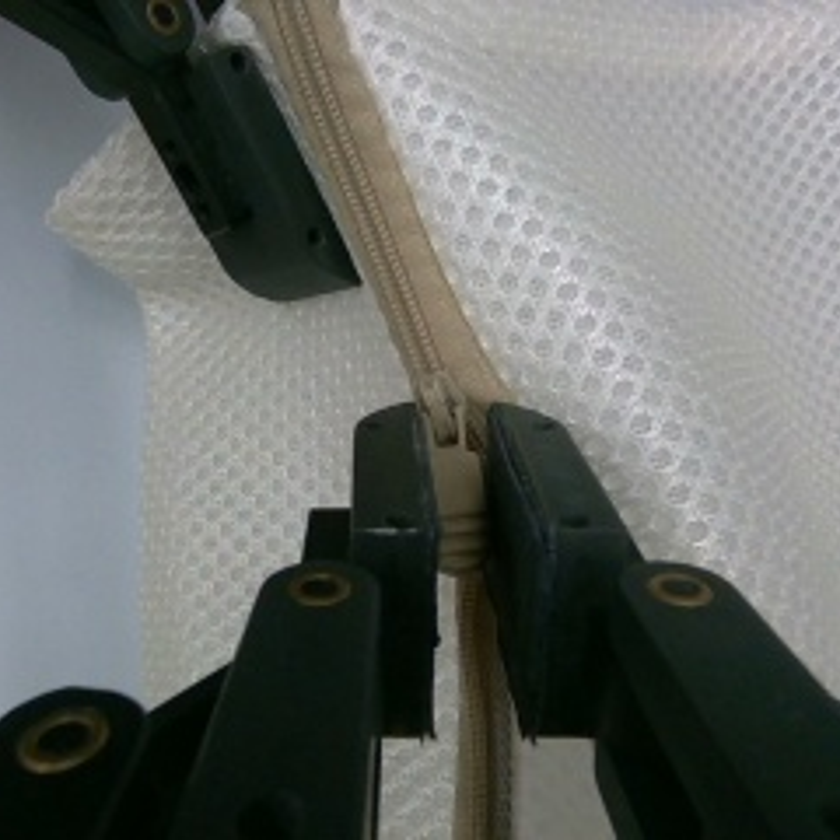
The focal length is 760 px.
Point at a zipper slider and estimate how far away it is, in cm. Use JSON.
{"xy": [442, 400], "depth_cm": 9.5}
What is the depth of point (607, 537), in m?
0.072
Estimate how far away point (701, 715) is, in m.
0.053
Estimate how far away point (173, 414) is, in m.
0.162
